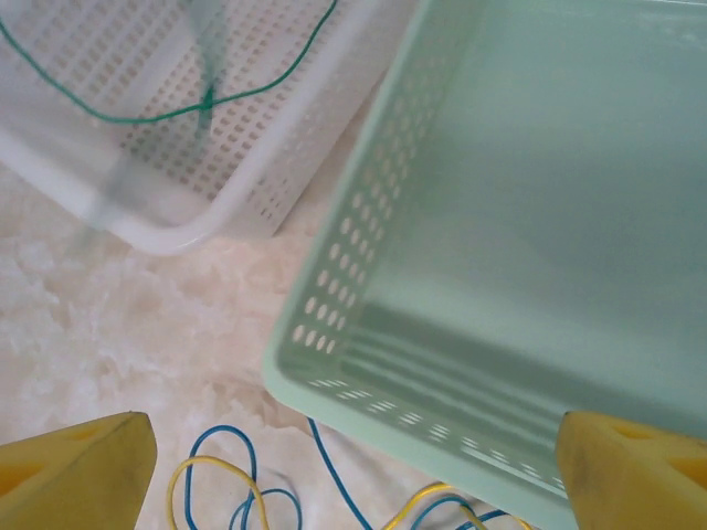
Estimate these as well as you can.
| camera range to the surface at (331, 151) | 31.5 cm |
| the surface at (305, 56) depth value | 34.2 cm |
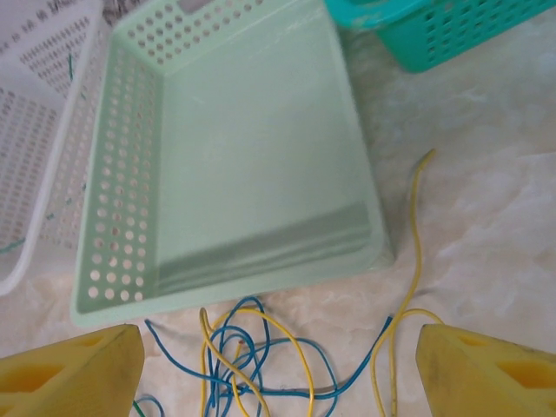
| camera range to the surface at (472, 395) | 6.9 cm |
| the surface at (400, 116) depth value | 27.5 cm |
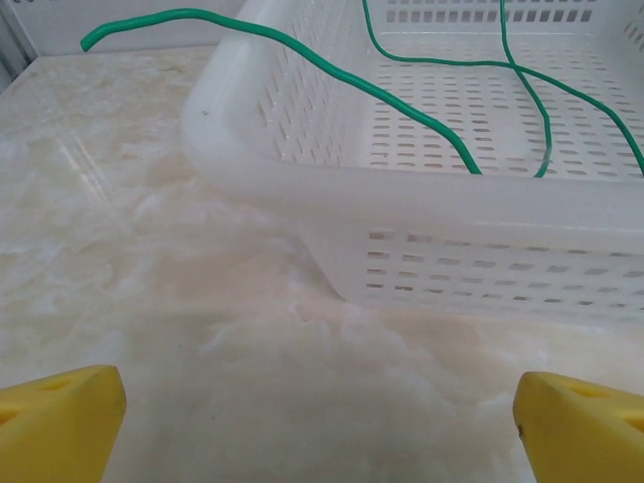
| camera range to the surface at (557, 346) | 16.4 cm |
| the surface at (438, 146) depth value | 24.6 cm |
